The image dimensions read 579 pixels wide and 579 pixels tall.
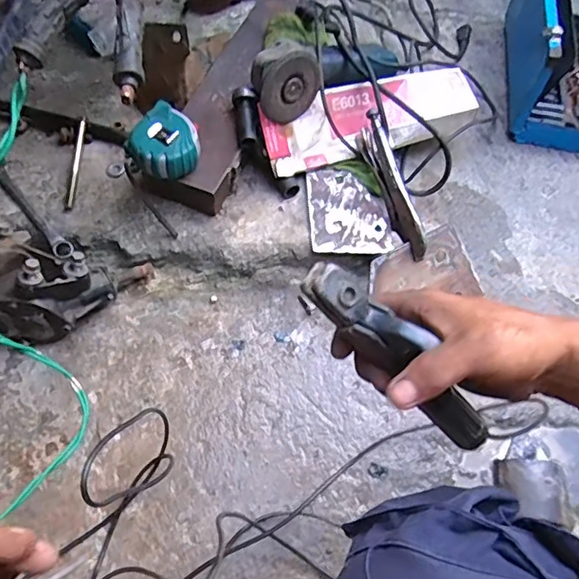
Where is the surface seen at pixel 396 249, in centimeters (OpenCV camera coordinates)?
(14.6, -5.5, 73.6)

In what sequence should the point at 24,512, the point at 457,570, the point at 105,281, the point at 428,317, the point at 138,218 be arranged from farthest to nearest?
the point at 138,218
the point at 105,281
the point at 24,512
the point at 428,317
the point at 457,570

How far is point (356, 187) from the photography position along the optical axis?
79.0 centimetres

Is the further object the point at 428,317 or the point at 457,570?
the point at 428,317

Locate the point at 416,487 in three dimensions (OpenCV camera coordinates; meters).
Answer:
(0.153, 0.238, 0.648)

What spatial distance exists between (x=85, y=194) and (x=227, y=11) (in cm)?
47.2

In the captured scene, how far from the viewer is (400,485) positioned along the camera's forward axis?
2.121 ft

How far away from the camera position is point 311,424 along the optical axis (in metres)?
0.671

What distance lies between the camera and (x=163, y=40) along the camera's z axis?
0.792 m

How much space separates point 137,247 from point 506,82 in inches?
29.65

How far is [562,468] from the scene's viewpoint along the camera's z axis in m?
0.666

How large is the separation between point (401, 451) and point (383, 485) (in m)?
0.047

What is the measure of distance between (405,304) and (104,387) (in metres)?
0.463

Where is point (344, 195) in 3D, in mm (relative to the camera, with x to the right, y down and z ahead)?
(80, -137, 783)

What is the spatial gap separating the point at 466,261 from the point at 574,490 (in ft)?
1.047

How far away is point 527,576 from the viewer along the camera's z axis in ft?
0.885

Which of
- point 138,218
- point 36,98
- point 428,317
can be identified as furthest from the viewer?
point 36,98

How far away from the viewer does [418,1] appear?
1081mm

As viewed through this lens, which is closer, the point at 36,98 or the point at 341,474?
the point at 341,474

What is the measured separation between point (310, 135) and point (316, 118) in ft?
0.102

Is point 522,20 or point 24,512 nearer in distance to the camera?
point 24,512

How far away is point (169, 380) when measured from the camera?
2.251 feet

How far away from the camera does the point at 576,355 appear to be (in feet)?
1.060
